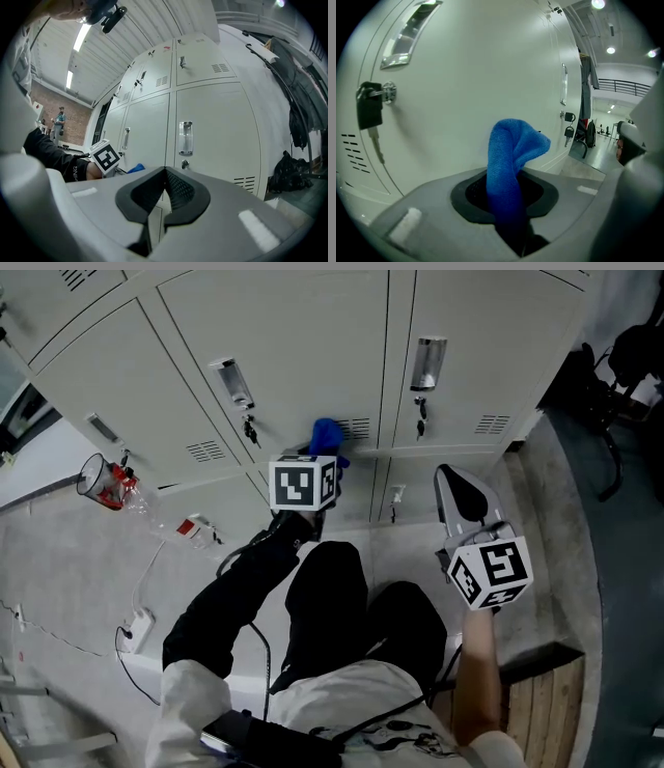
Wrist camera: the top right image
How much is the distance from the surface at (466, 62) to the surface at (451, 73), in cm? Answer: 1.7 centimetres
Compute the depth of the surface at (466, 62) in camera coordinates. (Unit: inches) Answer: 2.2 inches
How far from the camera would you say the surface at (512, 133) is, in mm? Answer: 88 millimetres
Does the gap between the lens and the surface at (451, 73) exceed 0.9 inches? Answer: yes
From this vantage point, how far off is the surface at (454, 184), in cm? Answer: 5.9 centimetres
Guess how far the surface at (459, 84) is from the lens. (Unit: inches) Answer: 2.3 inches
